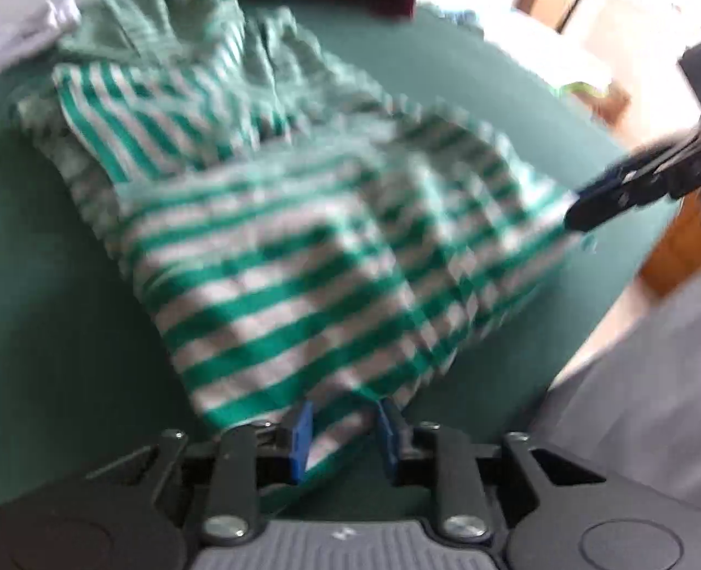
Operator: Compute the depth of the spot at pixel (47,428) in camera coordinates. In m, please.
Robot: Around 0.15 m.
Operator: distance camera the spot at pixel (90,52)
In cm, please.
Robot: Around 30 cm.
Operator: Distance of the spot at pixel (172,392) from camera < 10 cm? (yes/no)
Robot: No.
